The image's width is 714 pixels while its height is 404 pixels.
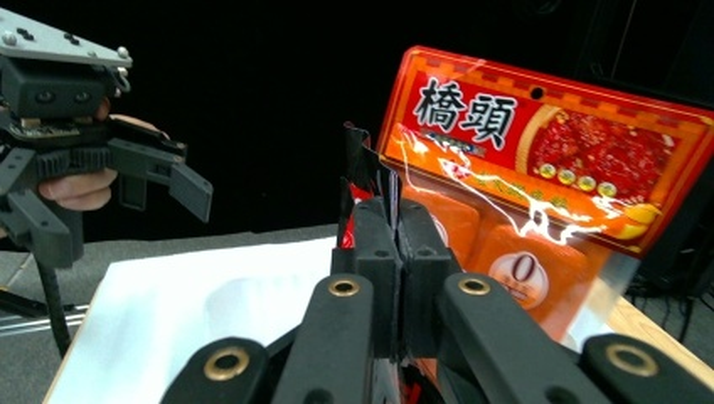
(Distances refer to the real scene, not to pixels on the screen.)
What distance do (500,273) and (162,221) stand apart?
1.380m

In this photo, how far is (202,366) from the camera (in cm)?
5.1

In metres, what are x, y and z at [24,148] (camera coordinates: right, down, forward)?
(-0.189, -0.030, 0.207)

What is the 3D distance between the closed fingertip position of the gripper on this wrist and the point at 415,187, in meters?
0.157

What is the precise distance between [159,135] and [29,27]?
8.8 cm

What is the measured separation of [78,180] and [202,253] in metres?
0.216

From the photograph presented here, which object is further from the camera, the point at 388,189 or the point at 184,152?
the point at 184,152

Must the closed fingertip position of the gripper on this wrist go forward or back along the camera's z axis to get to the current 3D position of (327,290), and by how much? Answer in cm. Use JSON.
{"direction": "back", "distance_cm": 4.6}

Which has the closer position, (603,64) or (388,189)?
(388,189)

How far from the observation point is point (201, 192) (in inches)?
9.25

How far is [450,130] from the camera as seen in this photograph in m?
0.256

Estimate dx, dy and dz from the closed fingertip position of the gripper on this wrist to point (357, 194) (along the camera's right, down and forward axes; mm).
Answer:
(-8, -9, 12)

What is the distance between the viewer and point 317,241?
0.471 metres

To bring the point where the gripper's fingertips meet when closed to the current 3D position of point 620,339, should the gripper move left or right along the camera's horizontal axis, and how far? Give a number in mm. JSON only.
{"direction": "right", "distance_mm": 31}

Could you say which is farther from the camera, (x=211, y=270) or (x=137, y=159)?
(x=211, y=270)

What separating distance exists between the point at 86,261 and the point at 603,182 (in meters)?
1.748

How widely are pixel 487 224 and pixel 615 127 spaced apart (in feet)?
0.307

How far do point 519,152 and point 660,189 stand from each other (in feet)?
0.258

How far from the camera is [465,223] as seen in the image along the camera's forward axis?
0.251 m

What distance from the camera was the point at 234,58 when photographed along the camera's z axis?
0.979 metres

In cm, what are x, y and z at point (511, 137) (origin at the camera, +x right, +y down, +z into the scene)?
(10.1, -4.2, 24.0)

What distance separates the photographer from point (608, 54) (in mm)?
1147

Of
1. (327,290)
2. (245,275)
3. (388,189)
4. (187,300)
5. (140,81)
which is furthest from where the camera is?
(140,81)

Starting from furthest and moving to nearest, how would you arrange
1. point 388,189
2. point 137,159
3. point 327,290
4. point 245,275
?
1. point 245,275
2. point 137,159
3. point 388,189
4. point 327,290

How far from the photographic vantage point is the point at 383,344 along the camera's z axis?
0.078 meters

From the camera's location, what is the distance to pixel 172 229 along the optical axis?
54.00 inches

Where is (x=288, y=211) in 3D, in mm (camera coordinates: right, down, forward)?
(-236, 33, 1279)
